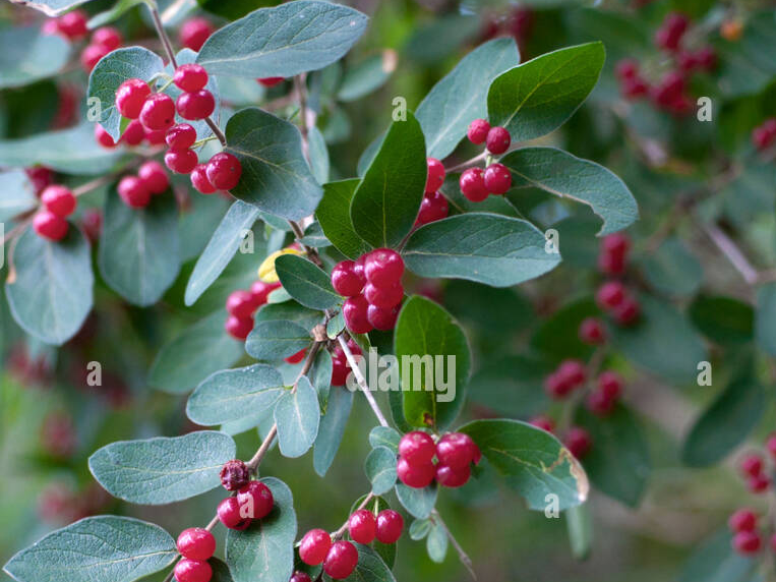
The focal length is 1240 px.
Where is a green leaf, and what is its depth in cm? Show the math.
Position in the image: (93, 558)
Opposite edges: (7, 573), (175, 541)
Span in pixels = √((175 − 7)² + (573 − 541)²) = 171 px
Real span ≈ 3.3 cm
Depth = focal length × real span / span in pixels = 1240 × 3.3 / 171 = 23.9 cm
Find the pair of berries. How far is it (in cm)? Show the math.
Position in the image: (435, 459)
Opposite edges: (397, 462), (481, 456)
Span in pixels = √((481 − 397)² + (462 − 456)²) = 84 px
Real span ≈ 1.6 cm
Depth = focal length × real span / span in pixels = 1240 × 1.6 / 84 = 23.6 cm
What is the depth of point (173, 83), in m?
0.24
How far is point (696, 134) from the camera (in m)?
0.37
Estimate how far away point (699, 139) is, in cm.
37.3
